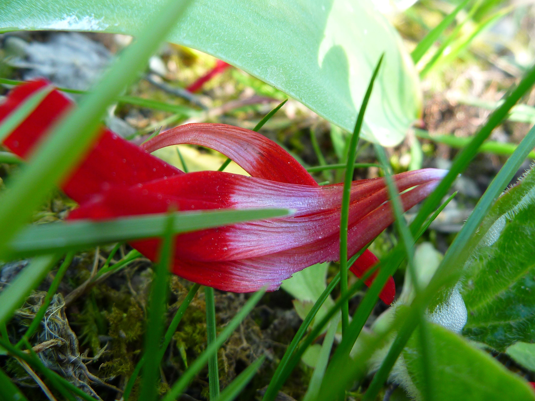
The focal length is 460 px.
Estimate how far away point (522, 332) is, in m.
0.073
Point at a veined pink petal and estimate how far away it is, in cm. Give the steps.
Location: (255, 230)
Edge pixels: (73, 214), (440, 177)
Span in the image = √((440 - 73)² + (214 - 177)²) = 369 px
True span ≈ 4.9 cm
Depth = focal length · true span / span in the image = 460 · 4.9 / 369 = 6.1 cm
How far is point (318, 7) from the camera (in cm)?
8.6
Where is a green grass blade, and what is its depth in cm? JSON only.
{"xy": [347, 198], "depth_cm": 6.1}
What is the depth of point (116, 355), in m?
0.079
